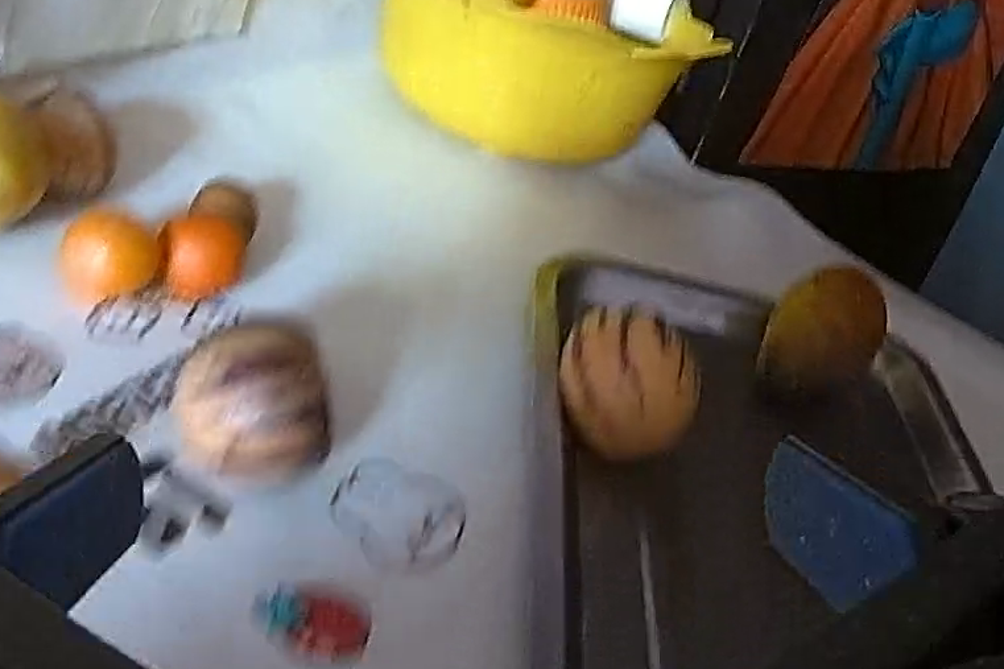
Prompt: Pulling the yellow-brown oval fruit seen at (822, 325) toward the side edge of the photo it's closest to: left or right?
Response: right

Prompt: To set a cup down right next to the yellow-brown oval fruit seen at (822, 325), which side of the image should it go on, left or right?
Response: right

